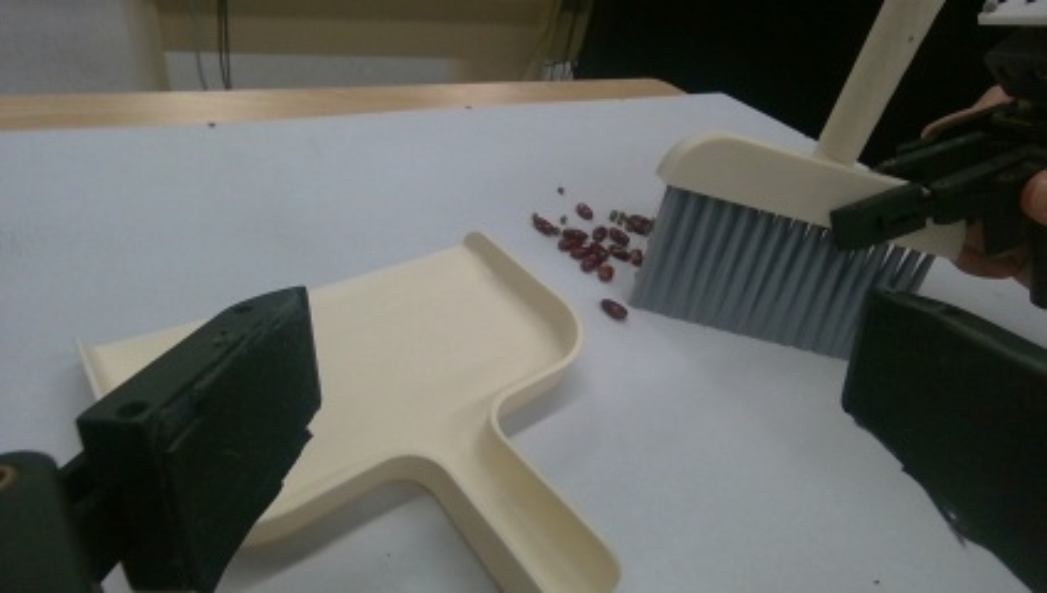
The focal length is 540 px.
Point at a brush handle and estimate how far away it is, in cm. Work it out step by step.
Pixel: (892, 43)
Edge pixels: (855, 66), (895, 85)
Apparent size = √((895 - 855)² + (85 - 66)²) = 44 px
True size ≈ 2.0 cm
Depth = focal length · true size / apparent size = 540 · 2.0 / 44 = 24.5 cm
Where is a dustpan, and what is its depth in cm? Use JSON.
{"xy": [448, 337], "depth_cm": 23.8}
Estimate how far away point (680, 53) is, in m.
1.260
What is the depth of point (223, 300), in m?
0.227
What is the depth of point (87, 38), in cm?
136.9
